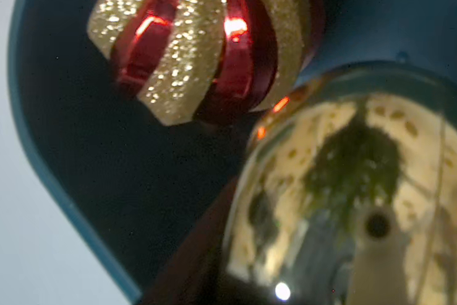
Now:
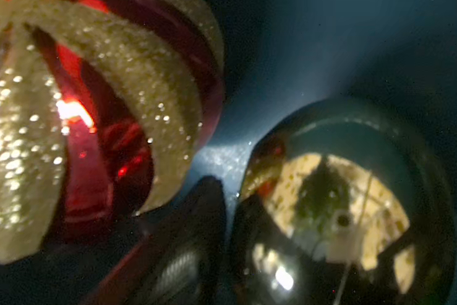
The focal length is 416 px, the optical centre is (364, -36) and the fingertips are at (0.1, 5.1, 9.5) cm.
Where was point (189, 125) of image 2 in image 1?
[304, 35]
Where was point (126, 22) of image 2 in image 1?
out of view
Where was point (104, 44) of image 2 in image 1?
out of view
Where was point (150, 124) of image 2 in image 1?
[279, 27]
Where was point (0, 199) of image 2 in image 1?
[178, 69]
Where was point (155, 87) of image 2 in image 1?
out of view
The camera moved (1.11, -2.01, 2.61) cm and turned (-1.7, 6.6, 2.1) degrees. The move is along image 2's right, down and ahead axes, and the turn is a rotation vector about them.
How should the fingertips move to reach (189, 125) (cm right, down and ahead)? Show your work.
In image 1: (304, 35)
Lens distortion: small
Corrected for the turn = (304, 35) rotated by (1.7, -6.6, -2.1) degrees = (257, 27)
Shift in y = 27 − 125 = -98 px
Pixels from centre = 27 − (-36) = 63 px
Depth = (focal length × move down − pixels from centre × move ahead) / shift = (416 × (-2.01) − 63 × 2.61) / (-98) = (-836.16 − 164.43) / (-98) = -1000.59 / (-98) = 10.2 cm
Right of the camera ≈ -4.3 cm
Down from the camera ≈ 3.7 cm
From the fingertips = (right, down, depth) − fingertips = (-4.3, 3.7, 10.2) − (0.1, 5.1, 9.5) = (-4.4, -1.4, 0.7) cm
Would closing now pinch that exact spot? maybe
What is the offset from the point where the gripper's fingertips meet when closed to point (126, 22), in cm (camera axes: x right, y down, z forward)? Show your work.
In image 1: out of view, so can't triangulate
Depth by eye ≈ 9.9 cm
Right of the camera = (x − centre x) × depth / focal length = (126 − 364) × 9.9 / 416 = -5.7 cm
Down from the camera = (y − centre y) × depth / focal length = (22 − (-36)) × 9.9 / 416 = 1.4 cm
From the fingertips = (right, down, depth) − fingertips = (-5.7, 1.4, 9.9) − (0.1, 5.1, 9.5) = (-5.8, -3.7, 0.4) cm
Would closing now pinch that exact spot? no
